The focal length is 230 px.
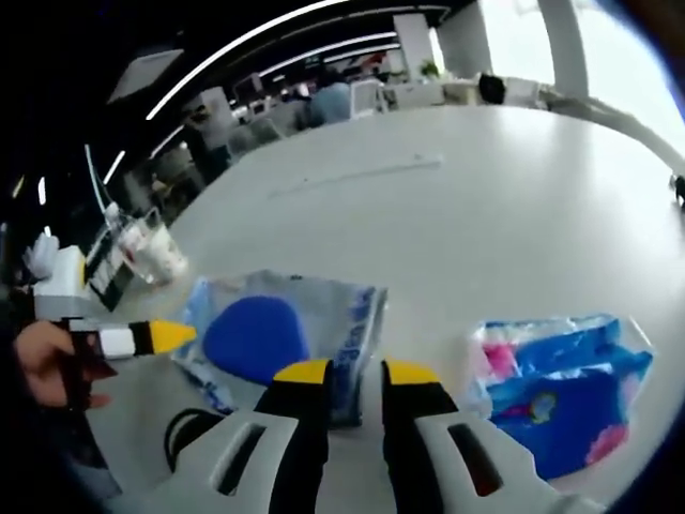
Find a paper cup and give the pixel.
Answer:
(152, 253)

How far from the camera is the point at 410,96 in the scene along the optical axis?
7.374 feet

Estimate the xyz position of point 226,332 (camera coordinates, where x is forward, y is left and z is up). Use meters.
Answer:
(0.172, 0.112, -0.063)

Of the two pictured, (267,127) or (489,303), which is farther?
(267,127)

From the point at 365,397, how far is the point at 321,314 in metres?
0.070

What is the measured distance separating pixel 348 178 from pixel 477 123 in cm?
40.8

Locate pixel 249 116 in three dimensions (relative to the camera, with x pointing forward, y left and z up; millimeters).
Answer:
(2665, 1559, 2192)

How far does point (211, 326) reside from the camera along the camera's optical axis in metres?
0.181

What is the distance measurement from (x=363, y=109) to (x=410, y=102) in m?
1.049

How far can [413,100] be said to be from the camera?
7.472ft

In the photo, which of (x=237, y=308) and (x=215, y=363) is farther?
(x=237, y=308)

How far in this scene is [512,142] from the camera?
1.062ft

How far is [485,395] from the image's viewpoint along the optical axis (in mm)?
69

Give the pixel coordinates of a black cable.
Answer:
(182, 428)

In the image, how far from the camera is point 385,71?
3.514 m

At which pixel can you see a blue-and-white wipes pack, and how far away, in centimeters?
(321, 311), 16.8 centimeters

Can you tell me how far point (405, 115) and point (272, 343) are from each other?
76.4 centimetres

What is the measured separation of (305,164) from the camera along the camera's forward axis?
1.520 ft

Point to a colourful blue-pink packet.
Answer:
(562, 391)

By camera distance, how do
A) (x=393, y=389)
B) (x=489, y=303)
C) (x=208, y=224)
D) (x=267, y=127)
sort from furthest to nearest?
(x=267, y=127) > (x=208, y=224) > (x=489, y=303) > (x=393, y=389)

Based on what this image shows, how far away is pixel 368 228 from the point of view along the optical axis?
0.237m
